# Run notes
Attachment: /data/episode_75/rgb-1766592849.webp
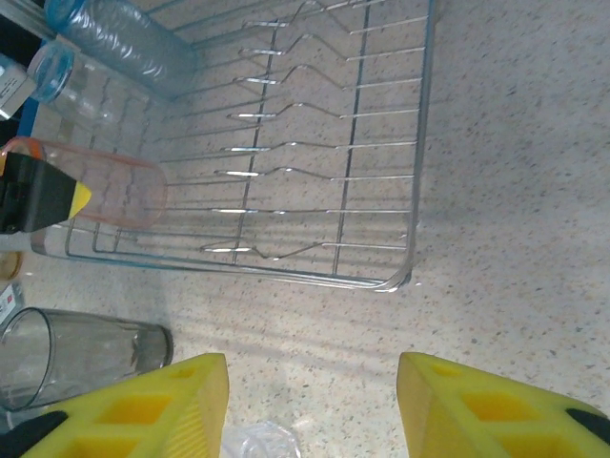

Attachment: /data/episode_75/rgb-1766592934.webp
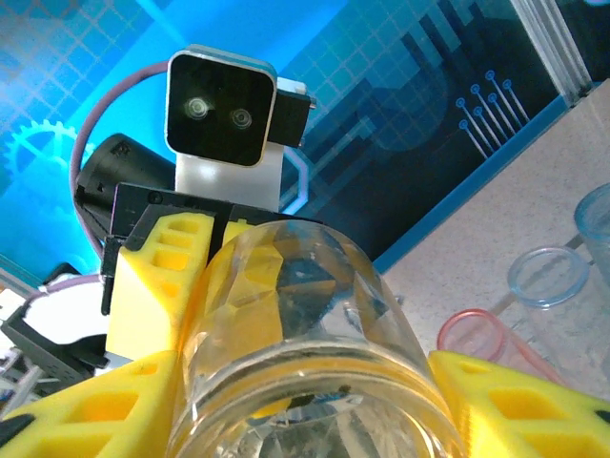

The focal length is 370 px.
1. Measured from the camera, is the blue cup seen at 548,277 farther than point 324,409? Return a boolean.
True
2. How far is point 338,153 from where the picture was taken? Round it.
28 in
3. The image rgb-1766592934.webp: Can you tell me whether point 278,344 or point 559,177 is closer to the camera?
Point 278,344
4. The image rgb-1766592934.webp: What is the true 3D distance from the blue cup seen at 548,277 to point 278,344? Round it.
13 in
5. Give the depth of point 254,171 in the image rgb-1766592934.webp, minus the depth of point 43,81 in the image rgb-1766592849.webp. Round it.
-7 in
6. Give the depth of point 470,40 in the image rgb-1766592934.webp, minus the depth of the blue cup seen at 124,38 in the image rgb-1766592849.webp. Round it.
12 in
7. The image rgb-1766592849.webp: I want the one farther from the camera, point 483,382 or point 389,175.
Point 389,175
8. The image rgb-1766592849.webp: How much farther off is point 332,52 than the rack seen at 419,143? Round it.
3 in
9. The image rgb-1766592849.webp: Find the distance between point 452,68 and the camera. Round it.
13 in
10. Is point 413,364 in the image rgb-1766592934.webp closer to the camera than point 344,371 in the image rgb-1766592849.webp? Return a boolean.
True
